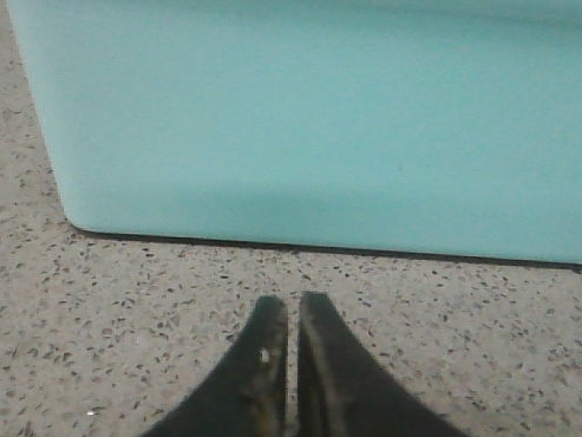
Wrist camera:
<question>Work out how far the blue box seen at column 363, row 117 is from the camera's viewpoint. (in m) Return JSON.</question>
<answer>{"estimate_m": 0.165}</answer>
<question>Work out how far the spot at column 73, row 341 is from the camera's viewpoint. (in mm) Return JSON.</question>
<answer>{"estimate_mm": 165}</answer>
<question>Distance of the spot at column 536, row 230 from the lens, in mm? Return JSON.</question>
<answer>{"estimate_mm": 196}</answer>
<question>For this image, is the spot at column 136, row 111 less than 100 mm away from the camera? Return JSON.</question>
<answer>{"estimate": false}</answer>
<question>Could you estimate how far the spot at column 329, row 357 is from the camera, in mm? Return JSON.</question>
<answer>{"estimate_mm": 86}</answer>
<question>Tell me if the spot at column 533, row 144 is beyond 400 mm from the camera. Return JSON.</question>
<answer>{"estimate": false}</answer>
